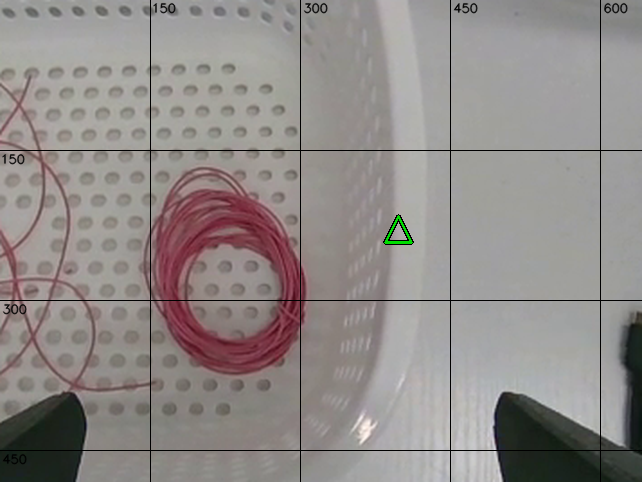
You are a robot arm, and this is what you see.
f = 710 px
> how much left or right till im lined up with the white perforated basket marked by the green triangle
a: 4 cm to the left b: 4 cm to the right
b
